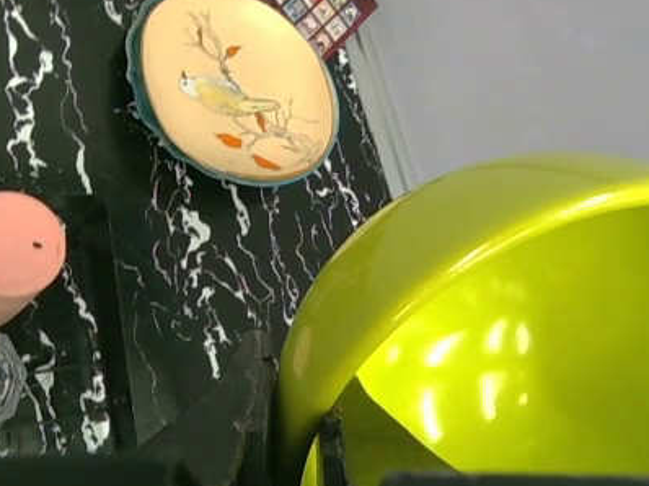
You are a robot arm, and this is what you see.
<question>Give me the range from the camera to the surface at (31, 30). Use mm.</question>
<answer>Close to 550 mm.</answer>
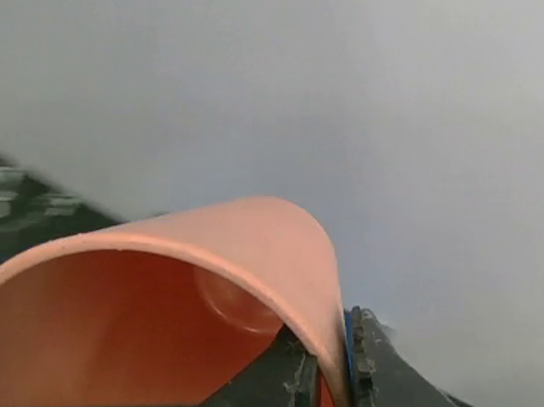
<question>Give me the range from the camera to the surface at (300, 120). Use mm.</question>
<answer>Close to 555 mm.</answer>
